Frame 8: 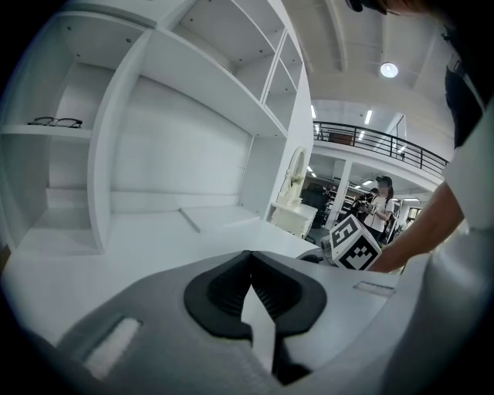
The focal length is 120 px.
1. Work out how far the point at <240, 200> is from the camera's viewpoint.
Looks like 81.5 cm.
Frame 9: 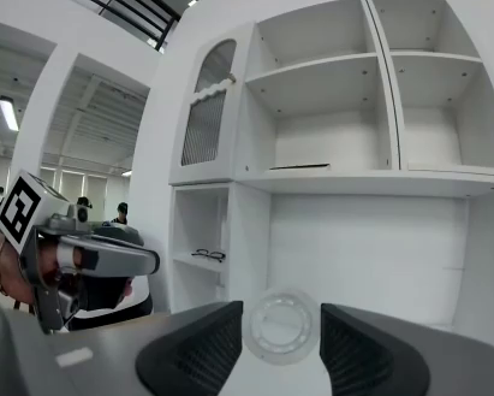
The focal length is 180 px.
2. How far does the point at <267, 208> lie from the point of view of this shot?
67.6 cm.
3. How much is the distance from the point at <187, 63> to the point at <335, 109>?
The distance is about 133.4 cm.
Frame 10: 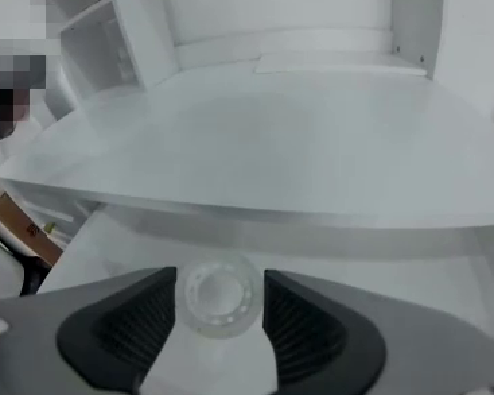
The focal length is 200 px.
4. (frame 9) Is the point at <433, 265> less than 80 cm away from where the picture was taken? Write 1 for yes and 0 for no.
1
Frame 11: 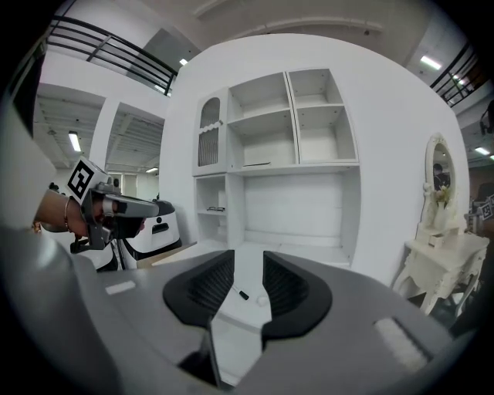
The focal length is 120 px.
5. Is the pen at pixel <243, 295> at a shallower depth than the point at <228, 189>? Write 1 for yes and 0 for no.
1
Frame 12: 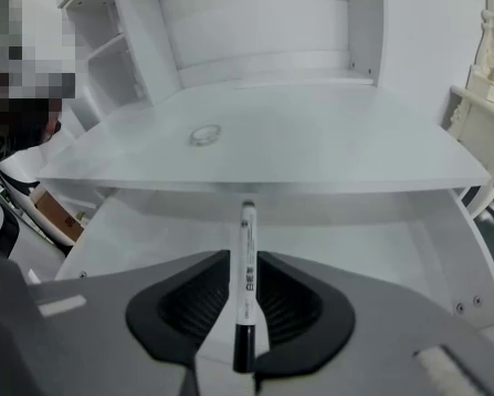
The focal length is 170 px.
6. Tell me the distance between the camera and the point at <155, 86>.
It's roughly 45.3 cm from the lens.
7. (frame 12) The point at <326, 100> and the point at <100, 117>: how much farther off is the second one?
The point at <100, 117> sits 49.2 cm further back.
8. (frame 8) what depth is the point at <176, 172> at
46.4 cm.
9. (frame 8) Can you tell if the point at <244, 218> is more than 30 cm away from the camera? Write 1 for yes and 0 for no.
1
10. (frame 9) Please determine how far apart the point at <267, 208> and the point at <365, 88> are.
52.9 cm or so.
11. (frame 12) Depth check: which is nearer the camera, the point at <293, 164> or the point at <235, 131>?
The point at <293, 164>.
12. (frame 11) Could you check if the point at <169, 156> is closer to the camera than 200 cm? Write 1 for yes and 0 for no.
1
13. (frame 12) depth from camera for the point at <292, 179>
Roughly 15.5 cm from the viewpoint.
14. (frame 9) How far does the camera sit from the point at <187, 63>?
That's 131.8 cm.
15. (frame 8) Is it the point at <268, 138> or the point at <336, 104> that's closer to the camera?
I'd say the point at <268, 138>.
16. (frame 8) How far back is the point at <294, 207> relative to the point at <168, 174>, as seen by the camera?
I'd say 95.5 cm.
